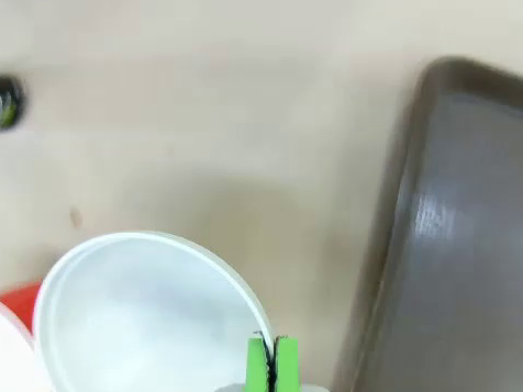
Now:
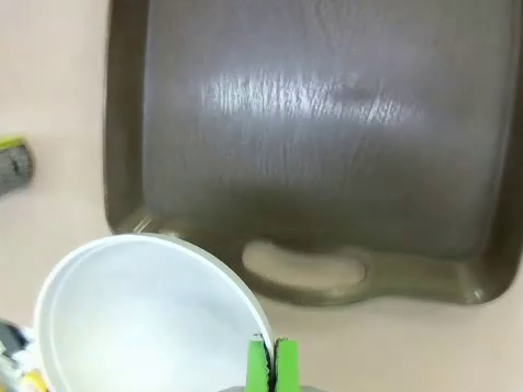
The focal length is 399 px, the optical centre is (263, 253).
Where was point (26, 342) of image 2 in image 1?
out of view
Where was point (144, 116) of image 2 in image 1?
out of view
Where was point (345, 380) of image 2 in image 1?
out of view
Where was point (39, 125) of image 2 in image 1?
out of view
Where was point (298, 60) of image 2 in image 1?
out of view
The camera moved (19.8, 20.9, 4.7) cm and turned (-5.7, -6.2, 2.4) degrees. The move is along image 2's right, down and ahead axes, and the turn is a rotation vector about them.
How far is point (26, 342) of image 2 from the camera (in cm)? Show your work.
Same point in image 1: out of view, so can't triangulate
Estimated depth ≈ 59.6 cm
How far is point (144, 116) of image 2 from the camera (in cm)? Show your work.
Same point in image 1: out of view, so can't triangulate
Estimated depth ≈ 26.6 cm
